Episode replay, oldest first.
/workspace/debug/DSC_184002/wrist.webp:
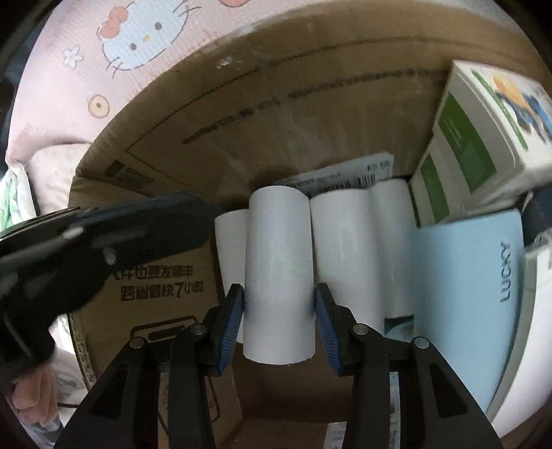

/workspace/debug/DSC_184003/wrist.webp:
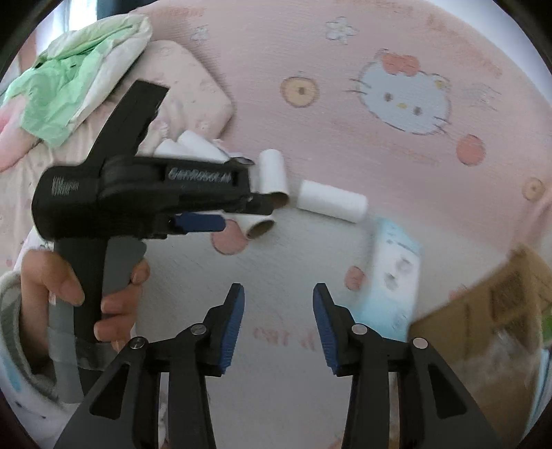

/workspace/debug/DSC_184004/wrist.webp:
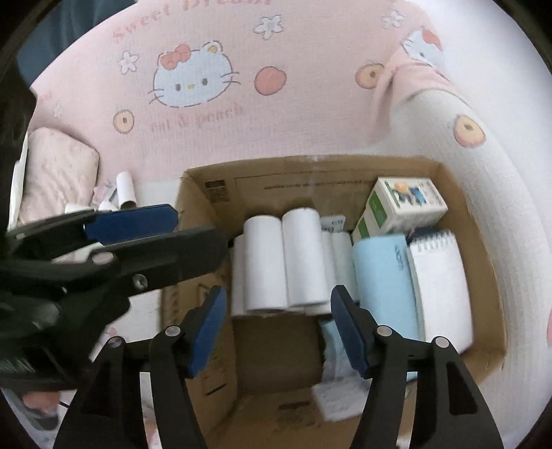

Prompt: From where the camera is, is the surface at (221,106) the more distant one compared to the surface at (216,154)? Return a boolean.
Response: false

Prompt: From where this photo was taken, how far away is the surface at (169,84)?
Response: 0.278 m

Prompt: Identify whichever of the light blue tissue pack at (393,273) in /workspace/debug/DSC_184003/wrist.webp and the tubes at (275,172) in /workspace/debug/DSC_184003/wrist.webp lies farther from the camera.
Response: the tubes

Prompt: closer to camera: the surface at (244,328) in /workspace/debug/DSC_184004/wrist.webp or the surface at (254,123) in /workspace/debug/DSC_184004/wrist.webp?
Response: the surface at (244,328) in /workspace/debug/DSC_184004/wrist.webp

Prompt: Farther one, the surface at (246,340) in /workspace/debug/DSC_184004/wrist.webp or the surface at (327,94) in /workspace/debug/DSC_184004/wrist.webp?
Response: the surface at (327,94) in /workspace/debug/DSC_184004/wrist.webp

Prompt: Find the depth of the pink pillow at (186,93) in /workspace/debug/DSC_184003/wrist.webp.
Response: 0.319 m

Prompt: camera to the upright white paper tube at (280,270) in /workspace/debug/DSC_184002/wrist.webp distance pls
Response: 0.106 m

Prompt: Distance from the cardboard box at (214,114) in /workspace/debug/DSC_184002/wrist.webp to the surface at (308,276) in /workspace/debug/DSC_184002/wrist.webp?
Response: 0.093 m

